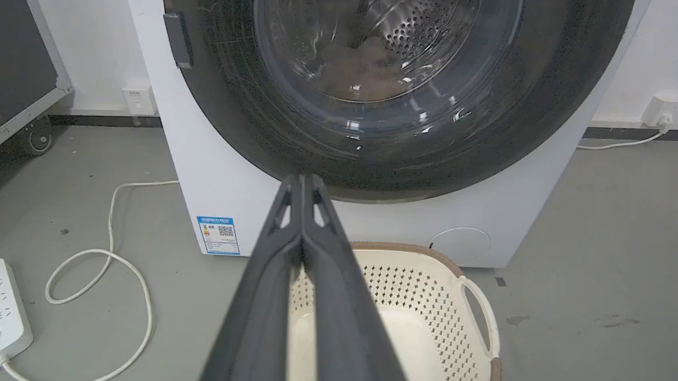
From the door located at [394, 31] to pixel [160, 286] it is 24.4 inches.
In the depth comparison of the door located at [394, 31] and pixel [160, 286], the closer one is the door located at [394, 31].
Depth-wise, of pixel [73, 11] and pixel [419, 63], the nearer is pixel [419, 63].
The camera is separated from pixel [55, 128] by 41.9 inches.
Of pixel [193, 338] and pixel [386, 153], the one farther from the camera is pixel [193, 338].
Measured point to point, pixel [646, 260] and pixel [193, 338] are 36.9 inches apart.
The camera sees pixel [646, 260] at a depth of 29.4 inches.
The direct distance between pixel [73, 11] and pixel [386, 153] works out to 40.5 inches.
